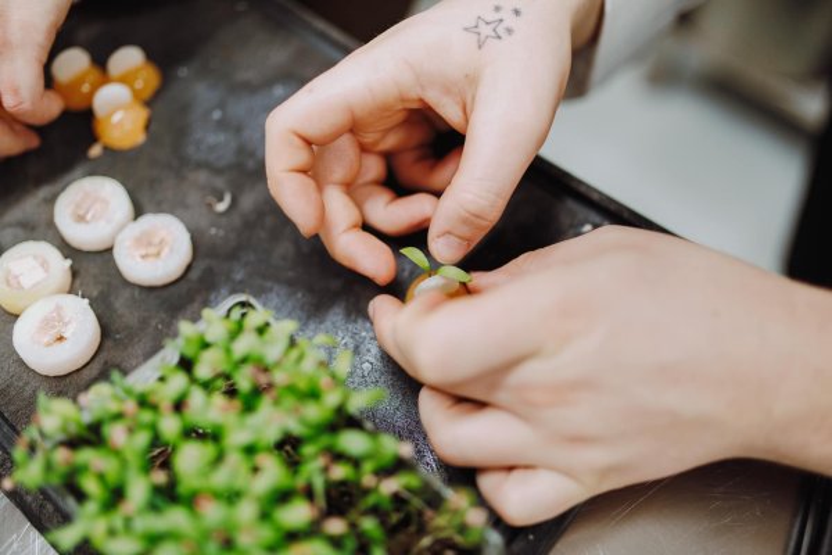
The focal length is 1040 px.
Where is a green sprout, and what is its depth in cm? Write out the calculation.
Pixel: (440, 271)
Opposite edges: (400, 250), (470, 280)
Apparent size = √((470 − 400)² + (280 − 250)²) = 76 px
Physical size ≈ 2.6 cm
Depth = focal length × physical size / apparent size = 1040 × 2.6 / 76 = 35.6 cm
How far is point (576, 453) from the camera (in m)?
0.32
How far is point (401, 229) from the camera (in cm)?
39.9
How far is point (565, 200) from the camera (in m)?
0.42
